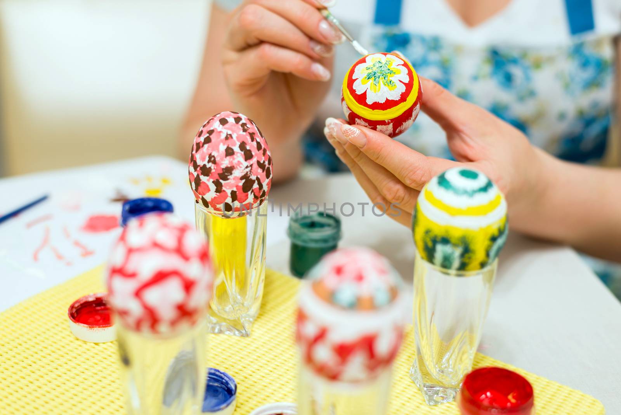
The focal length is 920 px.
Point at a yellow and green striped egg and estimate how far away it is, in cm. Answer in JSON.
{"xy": [459, 220], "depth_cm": 40.7}
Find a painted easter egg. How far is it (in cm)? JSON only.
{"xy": [351, 316], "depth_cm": 36.3}
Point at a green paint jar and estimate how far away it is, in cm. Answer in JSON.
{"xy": [311, 239], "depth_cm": 55.3}
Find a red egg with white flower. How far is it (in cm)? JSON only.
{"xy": [382, 94], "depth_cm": 49.1}
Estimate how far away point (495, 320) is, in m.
0.54
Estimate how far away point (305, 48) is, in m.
0.58
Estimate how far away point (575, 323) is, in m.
0.53
